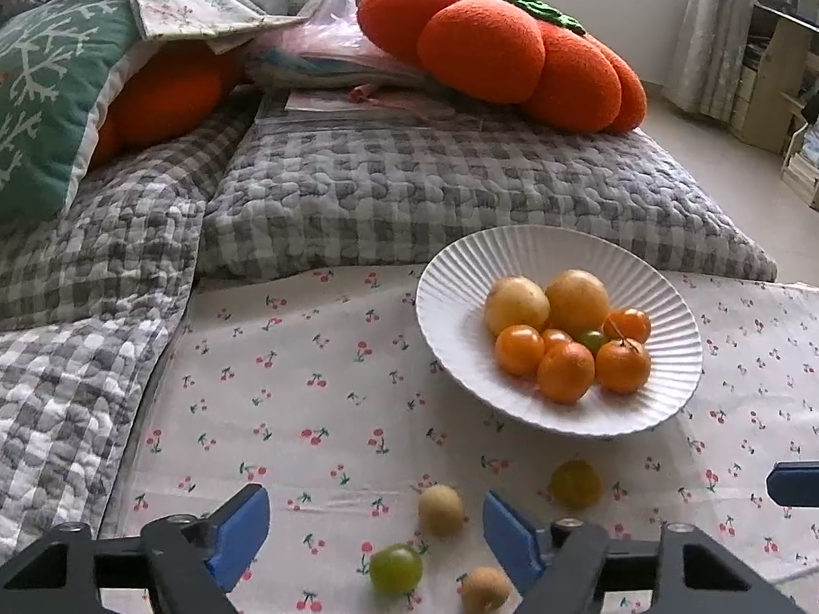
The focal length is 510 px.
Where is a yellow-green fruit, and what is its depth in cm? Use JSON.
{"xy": [574, 483], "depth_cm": 27.5}
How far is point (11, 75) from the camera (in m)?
0.33
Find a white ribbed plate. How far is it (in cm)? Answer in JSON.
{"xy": [453, 297], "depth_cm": 36.1}
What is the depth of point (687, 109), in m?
1.75
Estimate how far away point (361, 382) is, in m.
0.35
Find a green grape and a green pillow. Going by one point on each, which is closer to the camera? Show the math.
Green grape: at (395, 569), depth ≈ 24.7 cm
Green pillow: at (13, 114), depth ≈ 32.9 cm
Compare the depths: 24.7 < 32.9
Closer to the camera: green grape
